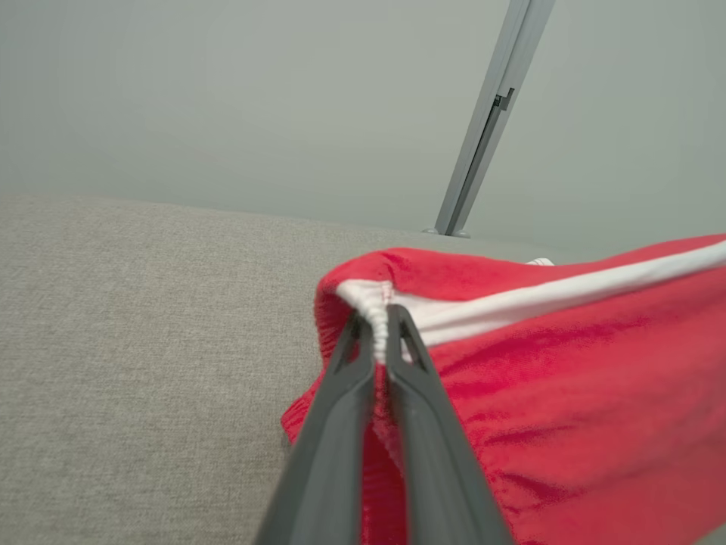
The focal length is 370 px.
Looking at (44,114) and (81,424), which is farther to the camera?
(44,114)

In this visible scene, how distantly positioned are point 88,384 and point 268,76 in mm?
487

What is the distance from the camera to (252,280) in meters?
0.28

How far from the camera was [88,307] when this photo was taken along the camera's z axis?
0.23 m

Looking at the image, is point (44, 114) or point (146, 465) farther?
point (44, 114)

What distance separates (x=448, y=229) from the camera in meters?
0.73

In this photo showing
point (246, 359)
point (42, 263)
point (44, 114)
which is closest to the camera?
point (246, 359)

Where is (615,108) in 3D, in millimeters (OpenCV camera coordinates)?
(453, -296, 638)

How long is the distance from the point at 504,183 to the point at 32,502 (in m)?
0.73

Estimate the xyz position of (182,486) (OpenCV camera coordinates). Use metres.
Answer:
(-0.074, 0.088, 0.152)

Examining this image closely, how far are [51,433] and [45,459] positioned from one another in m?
0.01

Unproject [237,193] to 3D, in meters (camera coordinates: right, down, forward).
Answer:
(-0.202, -0.129, 0.627)

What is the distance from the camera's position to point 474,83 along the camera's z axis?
0.59m

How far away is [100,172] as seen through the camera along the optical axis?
0.58 m

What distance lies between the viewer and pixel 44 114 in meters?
0.53

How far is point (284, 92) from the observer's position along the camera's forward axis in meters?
0.56

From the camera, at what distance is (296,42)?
0.52 m

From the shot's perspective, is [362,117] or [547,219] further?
[547,219]

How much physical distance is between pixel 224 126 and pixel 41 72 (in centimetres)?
23.1

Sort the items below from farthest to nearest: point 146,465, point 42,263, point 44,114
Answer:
point 44,114 > point 42,263 > point 146,465

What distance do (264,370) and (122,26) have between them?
0.52m

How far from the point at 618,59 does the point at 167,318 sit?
76.0cm

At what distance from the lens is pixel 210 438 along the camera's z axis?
0.17m
